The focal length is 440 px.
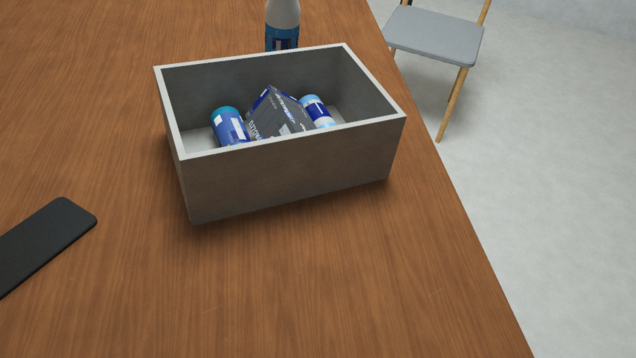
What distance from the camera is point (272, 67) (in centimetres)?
68.0

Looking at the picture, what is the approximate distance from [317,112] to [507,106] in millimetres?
2107

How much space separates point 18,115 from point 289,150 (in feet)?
1.535

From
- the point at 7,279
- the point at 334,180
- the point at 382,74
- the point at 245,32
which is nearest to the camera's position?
the point at 7,279

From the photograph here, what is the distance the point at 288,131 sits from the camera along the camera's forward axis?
0.593m

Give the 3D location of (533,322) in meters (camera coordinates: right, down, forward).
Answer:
(0.763, 0.509, 1.540)

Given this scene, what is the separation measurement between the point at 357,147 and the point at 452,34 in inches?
65.38

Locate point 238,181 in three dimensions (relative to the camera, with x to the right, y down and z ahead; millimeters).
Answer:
(-100, 3, 550)

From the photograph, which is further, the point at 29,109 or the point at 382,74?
the point at 382,74

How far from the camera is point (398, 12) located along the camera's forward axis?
2129 mm

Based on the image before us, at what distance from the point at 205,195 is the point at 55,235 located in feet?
0.621

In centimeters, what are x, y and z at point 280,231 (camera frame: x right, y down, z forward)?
(-5.1, 7.1, 58.2)

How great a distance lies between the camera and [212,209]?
56.8 centimetres

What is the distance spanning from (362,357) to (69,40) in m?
0.806

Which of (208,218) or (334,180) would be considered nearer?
(208,218)

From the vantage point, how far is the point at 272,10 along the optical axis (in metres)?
0.716

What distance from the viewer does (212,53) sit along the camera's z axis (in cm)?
87.2

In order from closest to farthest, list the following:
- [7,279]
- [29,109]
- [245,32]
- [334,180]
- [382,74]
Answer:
[7,279] < [334,180] < [29,109] < [382,74] < [245,32]

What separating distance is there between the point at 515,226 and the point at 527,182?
305 millimetres

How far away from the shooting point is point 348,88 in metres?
0.717

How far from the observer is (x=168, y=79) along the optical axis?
62.6 centimetres

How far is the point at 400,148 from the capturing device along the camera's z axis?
724 millimetres
